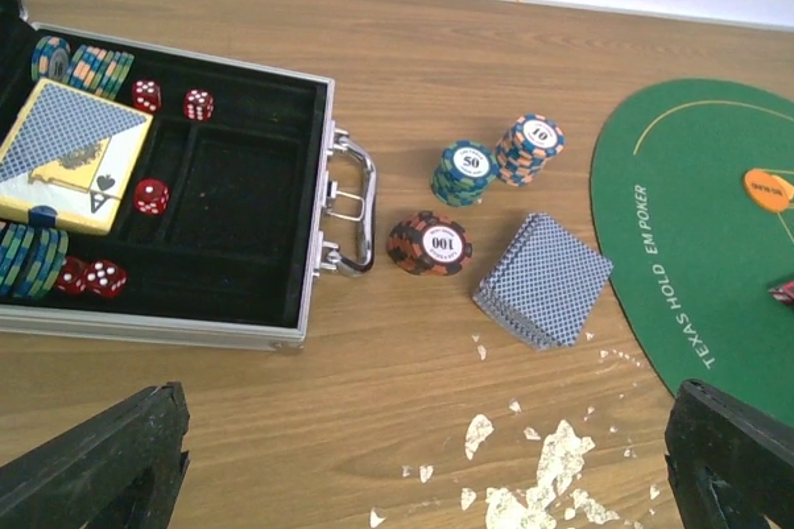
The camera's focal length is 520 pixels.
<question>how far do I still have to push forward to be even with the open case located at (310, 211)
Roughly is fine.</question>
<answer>9 inches</answer>
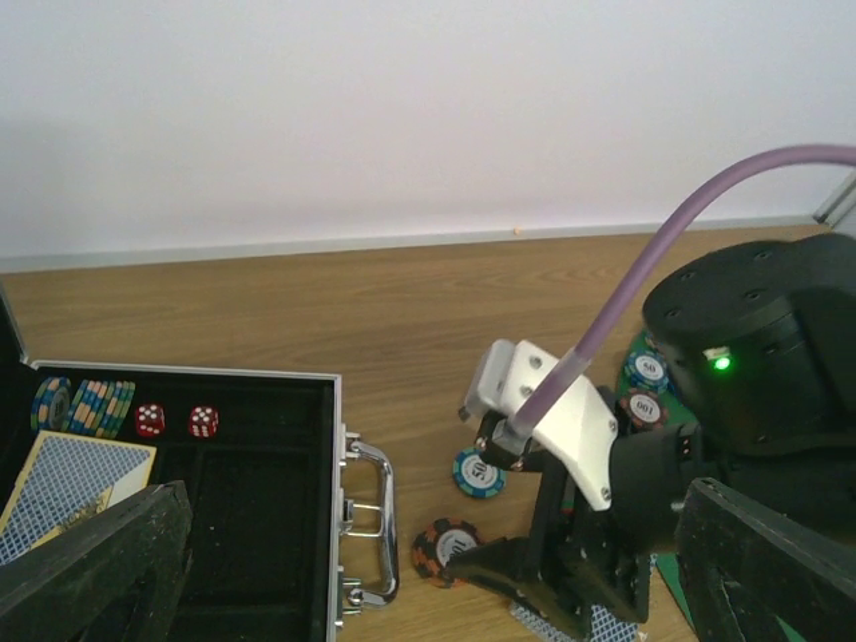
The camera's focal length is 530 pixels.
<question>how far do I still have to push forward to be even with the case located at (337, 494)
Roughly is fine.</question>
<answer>7 inches</answer>
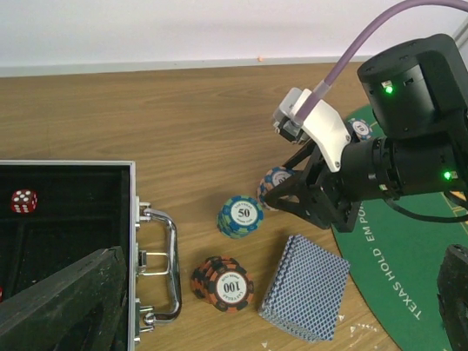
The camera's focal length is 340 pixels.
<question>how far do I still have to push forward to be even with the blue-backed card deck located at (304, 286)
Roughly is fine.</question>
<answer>7 inches</answer>
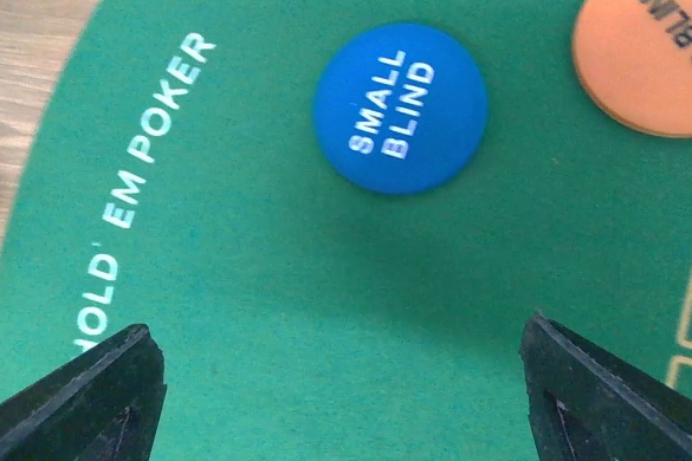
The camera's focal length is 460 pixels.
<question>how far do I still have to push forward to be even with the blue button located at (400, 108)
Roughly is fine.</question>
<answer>2 inches</answer>
